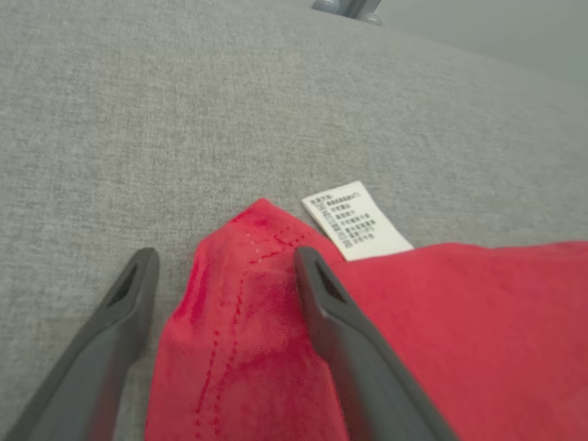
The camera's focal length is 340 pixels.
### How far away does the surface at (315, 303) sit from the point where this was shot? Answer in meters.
0.085 meters

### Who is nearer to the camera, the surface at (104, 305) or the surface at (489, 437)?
the surface at (104, 305)

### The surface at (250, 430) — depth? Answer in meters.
0.079 meters

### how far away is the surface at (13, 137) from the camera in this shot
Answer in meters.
0.095 meters

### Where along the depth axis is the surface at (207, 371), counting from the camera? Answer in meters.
0.082 meters

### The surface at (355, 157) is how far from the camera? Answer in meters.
0.150 meters

